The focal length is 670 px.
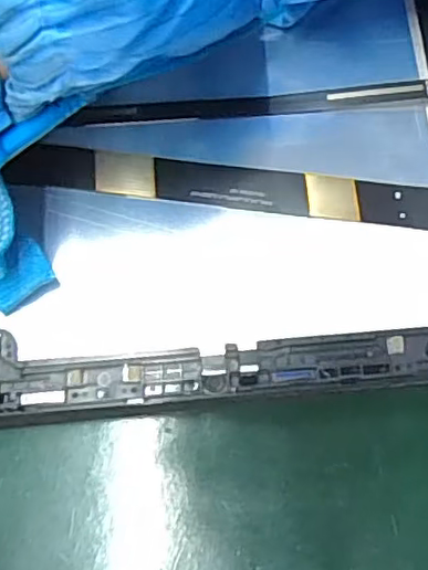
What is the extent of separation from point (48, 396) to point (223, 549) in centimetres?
6.8

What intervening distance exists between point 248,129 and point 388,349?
0.08 meters

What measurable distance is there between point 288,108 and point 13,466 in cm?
13.9

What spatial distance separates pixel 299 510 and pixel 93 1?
0.15 metres

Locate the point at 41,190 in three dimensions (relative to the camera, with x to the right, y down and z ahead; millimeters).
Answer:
(-52, -29, 203)

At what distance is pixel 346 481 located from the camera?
0.20m

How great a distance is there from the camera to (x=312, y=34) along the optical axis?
0.722ft

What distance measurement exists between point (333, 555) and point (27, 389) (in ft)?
0.33

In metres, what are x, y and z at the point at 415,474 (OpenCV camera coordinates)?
(0.061, 0.057, 0.203)

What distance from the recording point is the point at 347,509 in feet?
0.66

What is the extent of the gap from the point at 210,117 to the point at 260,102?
1.7 centimetres

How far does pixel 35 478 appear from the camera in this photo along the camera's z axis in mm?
205

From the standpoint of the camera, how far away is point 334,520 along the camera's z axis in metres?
0.20

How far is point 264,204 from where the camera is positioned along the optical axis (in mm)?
202

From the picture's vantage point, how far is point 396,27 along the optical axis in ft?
0.71

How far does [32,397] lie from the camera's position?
0.615ft

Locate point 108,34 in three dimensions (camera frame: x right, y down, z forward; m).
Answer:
(-0.022, -0.053, 0.140)

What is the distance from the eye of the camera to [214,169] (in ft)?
0.67
